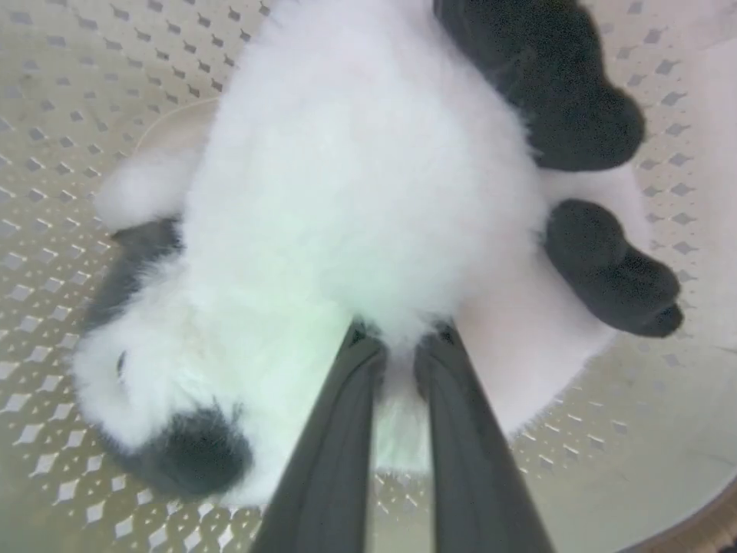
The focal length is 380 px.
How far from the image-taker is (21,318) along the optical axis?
0.16 meters

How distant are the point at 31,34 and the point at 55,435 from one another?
0.534 ft

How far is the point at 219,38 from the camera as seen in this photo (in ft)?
0.69

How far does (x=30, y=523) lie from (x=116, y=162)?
17.1 centimetres

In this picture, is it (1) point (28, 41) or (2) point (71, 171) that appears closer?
(1) point (28, 41)

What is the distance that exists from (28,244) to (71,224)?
0.084 feet

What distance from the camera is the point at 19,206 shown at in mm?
171

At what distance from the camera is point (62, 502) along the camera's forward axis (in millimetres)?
145

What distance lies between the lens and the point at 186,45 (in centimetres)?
20.7

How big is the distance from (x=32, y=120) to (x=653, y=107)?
0.894ft

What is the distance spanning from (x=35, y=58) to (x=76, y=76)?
0.02m

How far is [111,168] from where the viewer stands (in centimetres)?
21.8

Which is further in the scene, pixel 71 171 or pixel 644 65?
pixel 71 171

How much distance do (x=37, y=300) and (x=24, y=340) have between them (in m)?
0.02

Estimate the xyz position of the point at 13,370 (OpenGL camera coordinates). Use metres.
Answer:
(-0.136, -0.036, -0.154)

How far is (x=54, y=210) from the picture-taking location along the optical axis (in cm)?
18.8

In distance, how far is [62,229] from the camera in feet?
0.63

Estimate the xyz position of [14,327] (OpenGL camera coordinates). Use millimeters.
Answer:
(-139, -20, -160)

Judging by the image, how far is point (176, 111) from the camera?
8.96 inches

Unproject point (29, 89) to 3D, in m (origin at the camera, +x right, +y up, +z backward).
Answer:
(-0.145, 0.080, -0.175)
